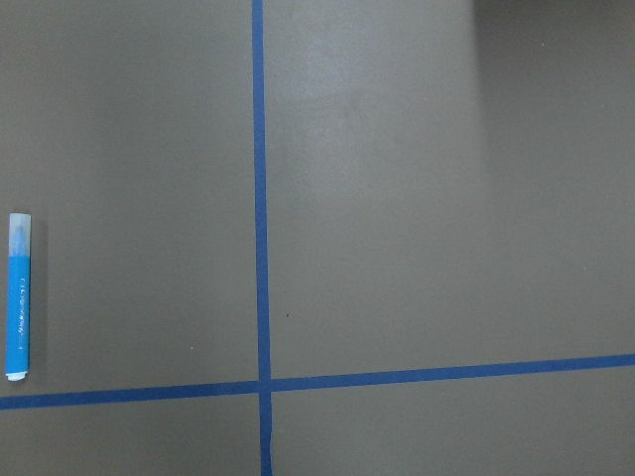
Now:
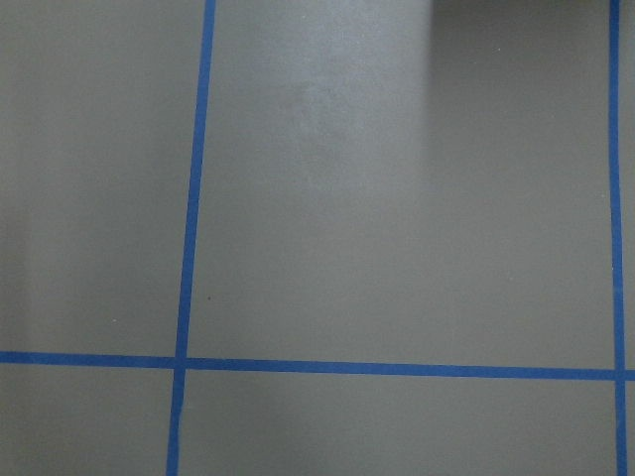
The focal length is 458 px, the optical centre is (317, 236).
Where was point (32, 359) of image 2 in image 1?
[108, 398]
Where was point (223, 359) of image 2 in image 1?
[308, 377]
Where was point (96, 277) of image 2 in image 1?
[168, 304]
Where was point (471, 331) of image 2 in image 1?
[553, 324]
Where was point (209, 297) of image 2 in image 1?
[287, 315]
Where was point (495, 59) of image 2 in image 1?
[539, 54]
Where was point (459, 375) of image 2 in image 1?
[547, 369]
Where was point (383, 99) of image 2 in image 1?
[437, 101]
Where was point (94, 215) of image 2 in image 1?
[160, 240]
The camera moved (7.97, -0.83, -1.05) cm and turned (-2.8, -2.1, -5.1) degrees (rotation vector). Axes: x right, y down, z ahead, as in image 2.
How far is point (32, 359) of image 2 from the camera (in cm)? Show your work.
Same point in image 1: (108, 398)
Lens distortion: small
Corrected for the turn = (108, 398) rotated by (2.8, 2.1, 5.1) degrees = (119, 353)
Shift in x = 119 - 32 = 87 px
Pixels from centre = 119 - 317 = -198 px
Depth = (focal length · move right - pixels from centre · move ahead) / shift = (458 · 7.97 - (-198) · (-1.05)) / 87 = (3650.26 - 207.9) / 87 = 3442.36 / 87 = 39.6 cm
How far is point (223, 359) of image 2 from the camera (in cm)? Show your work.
Same point in image 1: (308, 377)
Lens distortion: small
Corrected for the turn = (308, 377) rotated by (2.8, 2.1, 5.1) degrees = (313, 352)
Shift in x = 313 - 223 = 90 px
Pixels from centre = 313 - 317 = -4 px
Depth = (focal length · move right - pixels from centre · move ahead) / shift = (458 · 7.97 - (-4) · (-1.05)) / 90 = (3650.26 - 4.2) / 90 = 3646.06 / 90 = 40.5 cm
